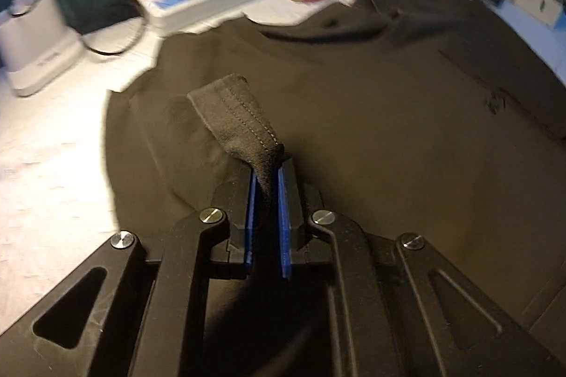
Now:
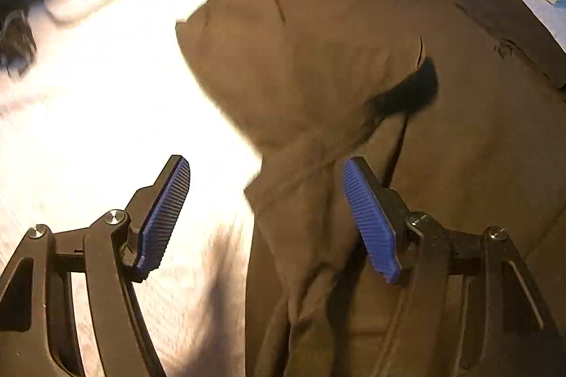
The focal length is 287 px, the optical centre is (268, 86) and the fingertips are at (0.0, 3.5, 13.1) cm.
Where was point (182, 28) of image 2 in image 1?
[115, 99]
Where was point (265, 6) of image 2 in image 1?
[206, 77]
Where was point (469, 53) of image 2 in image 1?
[452, 115]
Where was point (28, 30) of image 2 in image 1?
out of view
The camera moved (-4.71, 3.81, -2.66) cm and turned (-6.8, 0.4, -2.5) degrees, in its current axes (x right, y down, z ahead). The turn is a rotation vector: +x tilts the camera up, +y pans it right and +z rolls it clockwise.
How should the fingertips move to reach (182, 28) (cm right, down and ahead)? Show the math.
In image 1: (115, 99)
Lens distortion: too large to triangulate
Depth by eye ≈ 22.2 cm
Right of the camera ≈ -7.0 cm
Down from the camera ≈ -4.8 cm
Offset = (right, down, depth) - fingertips = (-7.0, -4.8, 22.2) - (0.0, 3.5, 13.1) = (-7.0, -8.3, 9.1) cm
Between the fingers? no
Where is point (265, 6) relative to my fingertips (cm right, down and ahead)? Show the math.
In image 1: (206, 77)
Lens distortion: small
Corrected for the turn = (206, 77) rotated by (6.8, -0.4, 2.5) degrees = (204, 40)
Parallax in x = 204 - 265 = -61 px
Pixels from centre = 204 - 268 = -64 px
Depth = (focal length · move right - pixels from centre · move ahead) / parallax = (287 · (-4.71) - (-64) · (-2.66)) / (-61) = (-1351.77 - 170.24) / (-61) = -1522.01 / (-61) = 25.0 cm
Right of the camera ≈ -0.3 cm
Down from the camera ≈ -7.2 cm
Offset = (right, down, depth) - fingertips = (-0.3, -7.2, 25.0) - (0.0, 3.5, 13.1) = (-0.3, -10.7, 11.9) cm
Between the fingers? no
